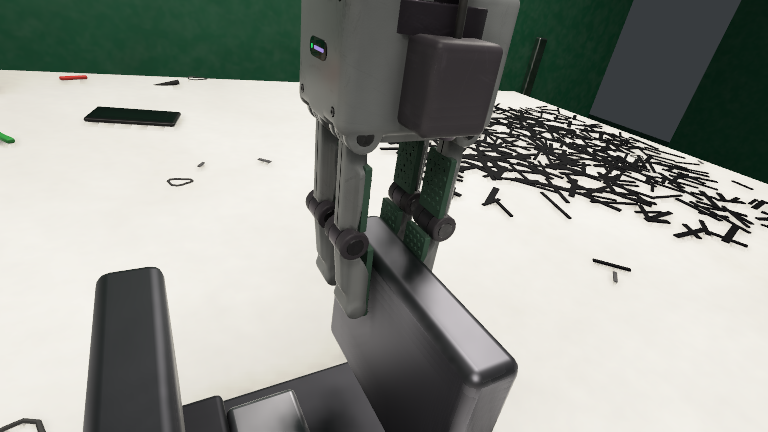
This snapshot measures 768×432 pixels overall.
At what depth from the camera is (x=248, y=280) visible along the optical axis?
1.400 feet

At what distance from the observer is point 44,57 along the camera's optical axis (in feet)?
4.05

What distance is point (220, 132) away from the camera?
792 millimetres

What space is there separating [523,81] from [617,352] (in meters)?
2.06

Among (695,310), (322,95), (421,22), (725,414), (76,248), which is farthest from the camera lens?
(695,310)

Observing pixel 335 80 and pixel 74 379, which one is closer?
pixel 335 80

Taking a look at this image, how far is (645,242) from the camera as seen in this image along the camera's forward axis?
2.112 feet

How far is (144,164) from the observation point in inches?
24.59

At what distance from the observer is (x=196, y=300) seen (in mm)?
391

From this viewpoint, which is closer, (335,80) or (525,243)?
(335,80)

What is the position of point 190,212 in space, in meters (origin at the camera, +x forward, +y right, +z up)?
(0.525, -0.250, 0.005)

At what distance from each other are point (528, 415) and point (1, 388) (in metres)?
0.39

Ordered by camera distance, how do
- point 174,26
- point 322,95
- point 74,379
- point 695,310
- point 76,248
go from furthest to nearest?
point 174,26, point 695,310, point 76,248, point 74,379, point 322,95

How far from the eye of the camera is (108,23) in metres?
1.27

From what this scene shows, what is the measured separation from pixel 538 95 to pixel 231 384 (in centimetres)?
238.3

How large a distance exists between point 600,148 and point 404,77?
1104 mm

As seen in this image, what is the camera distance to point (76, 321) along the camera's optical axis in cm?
34.8

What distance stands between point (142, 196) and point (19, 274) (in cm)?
17.8

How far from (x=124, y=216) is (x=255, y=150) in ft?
0.93

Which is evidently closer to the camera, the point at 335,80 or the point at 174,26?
the point at 335,80

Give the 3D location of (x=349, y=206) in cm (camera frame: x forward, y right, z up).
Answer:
(19.0, -1.6, 0.4)

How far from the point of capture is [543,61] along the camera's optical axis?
7.247 feet

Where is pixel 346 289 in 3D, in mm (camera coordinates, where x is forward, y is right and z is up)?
(215, -20, -39)
